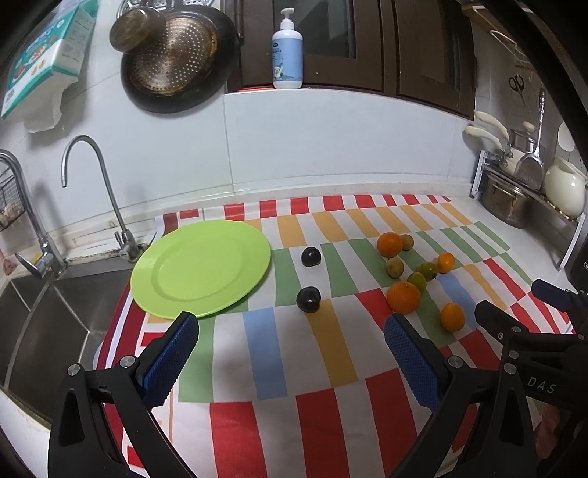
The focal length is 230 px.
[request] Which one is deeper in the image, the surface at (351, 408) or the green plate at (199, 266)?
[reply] the green plate at (199, 266)
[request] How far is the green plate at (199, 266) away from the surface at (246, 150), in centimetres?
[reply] 23.8 cm
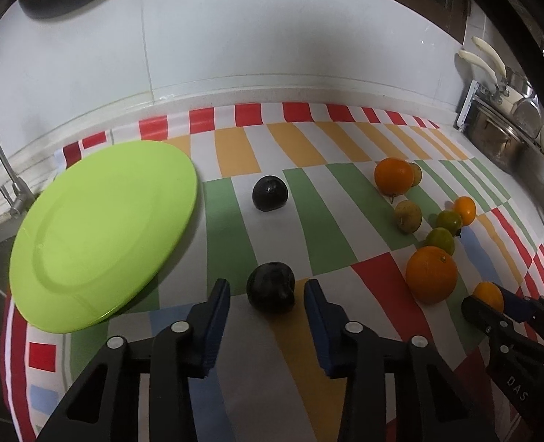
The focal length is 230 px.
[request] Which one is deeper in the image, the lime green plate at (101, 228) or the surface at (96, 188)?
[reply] the surface at (96, 188)
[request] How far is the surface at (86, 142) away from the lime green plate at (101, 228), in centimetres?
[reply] 18.6 cm
